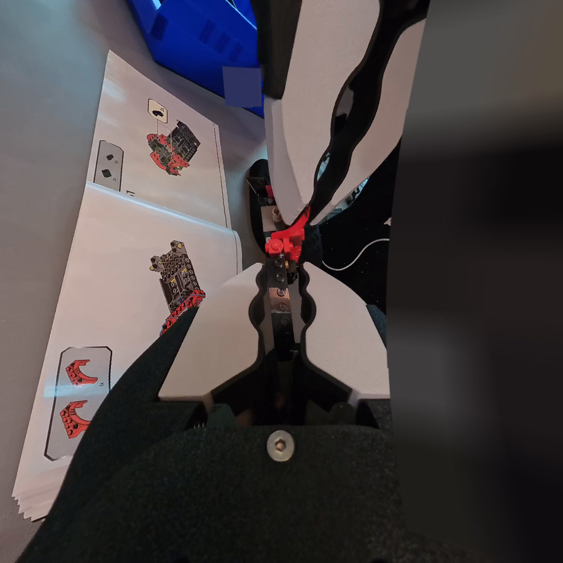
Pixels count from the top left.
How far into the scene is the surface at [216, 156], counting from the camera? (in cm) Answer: 30.5
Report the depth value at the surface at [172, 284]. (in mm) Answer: 190
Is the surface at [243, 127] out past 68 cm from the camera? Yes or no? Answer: no
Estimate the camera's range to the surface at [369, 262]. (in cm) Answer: 30.5
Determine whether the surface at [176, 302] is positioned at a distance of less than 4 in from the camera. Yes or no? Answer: no
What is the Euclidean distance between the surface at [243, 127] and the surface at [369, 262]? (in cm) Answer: 29.8
